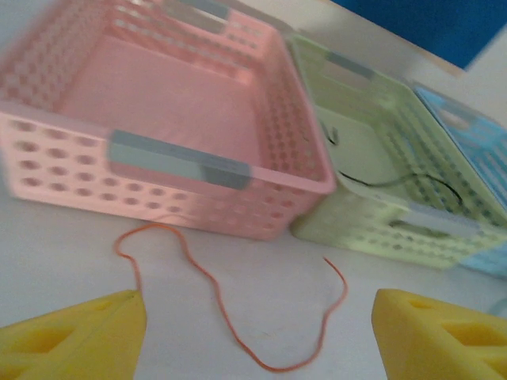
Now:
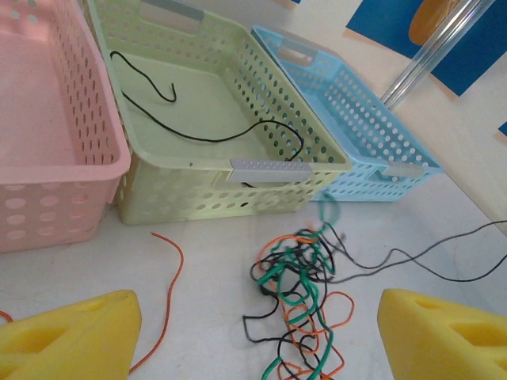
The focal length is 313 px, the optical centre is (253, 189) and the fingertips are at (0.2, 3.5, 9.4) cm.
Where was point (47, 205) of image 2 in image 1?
[264, 202]
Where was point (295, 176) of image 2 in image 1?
[461, 230]
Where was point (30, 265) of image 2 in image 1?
[230, 247]
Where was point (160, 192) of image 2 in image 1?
[336, 215]
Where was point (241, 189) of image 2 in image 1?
[402, 231]
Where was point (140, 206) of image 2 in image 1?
[315, 223]
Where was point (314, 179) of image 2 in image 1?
[474, 239]
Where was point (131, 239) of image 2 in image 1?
[299, 251]
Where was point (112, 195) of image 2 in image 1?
[308, 207]
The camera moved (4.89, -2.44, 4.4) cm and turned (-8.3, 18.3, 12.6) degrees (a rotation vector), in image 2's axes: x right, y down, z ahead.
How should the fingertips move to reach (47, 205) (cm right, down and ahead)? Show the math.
In image 1: (264, 202)
Lens distortion: small
With the camera's turn undone = (264, 202) rotated by (8.3, -18.3, -12.6) degrees = (160, 165)
Disparity in x = 160 - 47 = 113 px
Pixels from centre = 160 - 253 = -93 px
Depth = (focal length * move right - pixels from centre * move ahead) / disparity = (313 * 4.89 - (-93) * 4.4) / 113 = (1530.57 - (-409.2)) / 113 = 1939.77 / 113 = 17.2 cm
Right of the camera ≈ -11.5 cm
Down from the camera ≈ 0.9 cm
Offset = (right, down, depth) - fingertips = (-11.5, 0.9, 17.2) - (0.2, 3.5, 9.4) = (-11.7, -2.6, 7.8) cm
Would the fingertips close on that exact spot? no
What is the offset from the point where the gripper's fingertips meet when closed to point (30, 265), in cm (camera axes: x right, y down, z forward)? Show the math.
In image 1: (230, 247)
Lens distortion: small
With the camera's turn undone = (230, 247) rotated by (8.3, -18.3, -12.6) degrees = (135, 219)
Disparity in x = 135 - 30 = 105 px
Pixels from centre = 135 - 253 = -118 px
Depth = (focal length * move right - pixels from centre * move ahead) / disparity = (313 * 4.89 - (-118) * 4.4) / 105 = (1530.57 - (-519.2)) / 105 = 2049.77 / 105 = 19.5 cm
Right of the camera ≈ -14.1 cm
Down from the camera ≈ 4.8 cm
Offset = (right, down, depth) - fingertips = (-14.1, 4.8, 19.5) - (0.2, 3.5, 9.4) = (-14.3, 1.3, 10.1) cm
Would the fingertips close on that exact spot? no
